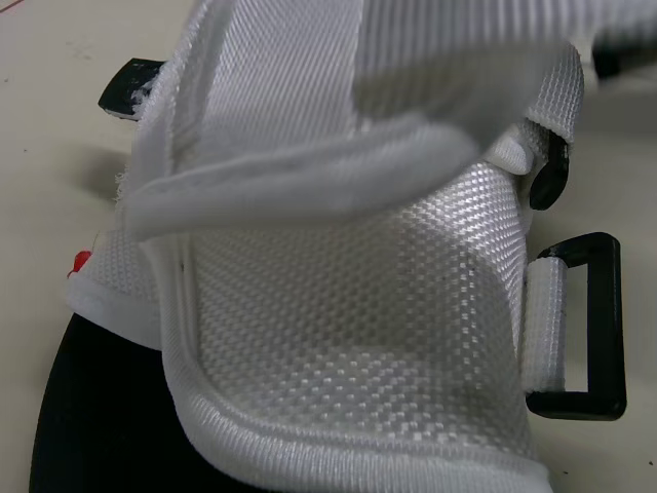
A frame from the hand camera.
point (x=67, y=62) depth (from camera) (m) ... 0.216
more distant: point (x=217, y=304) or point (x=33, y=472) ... point (x=33, y=472)
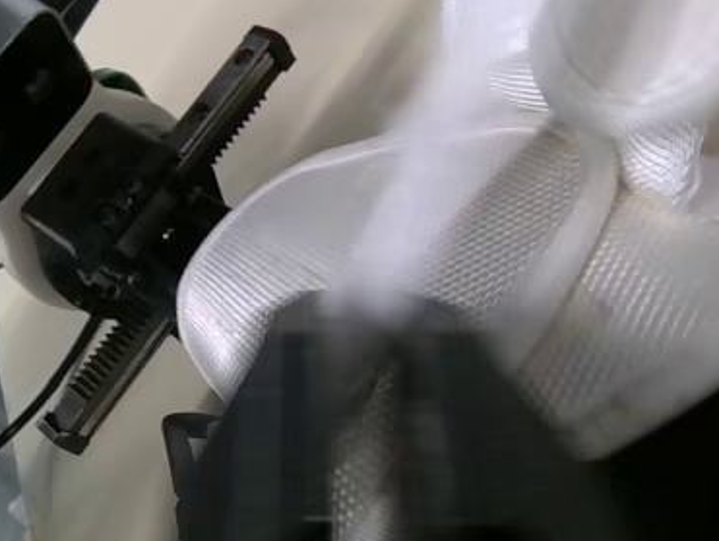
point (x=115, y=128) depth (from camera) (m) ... 0.190
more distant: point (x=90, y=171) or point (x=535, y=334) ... point (x=90, y=171)
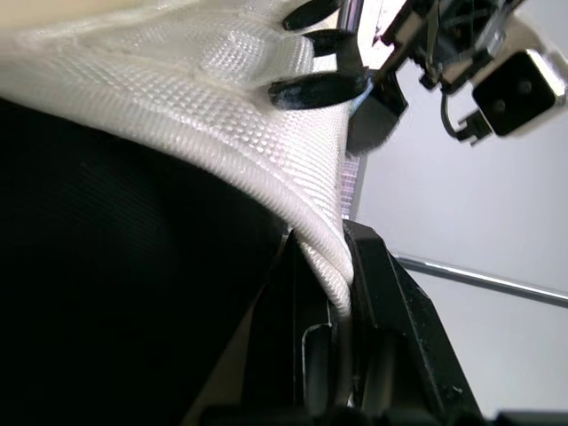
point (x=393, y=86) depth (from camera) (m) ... 0.214
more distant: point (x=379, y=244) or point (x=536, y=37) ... point (x=536, y=37)
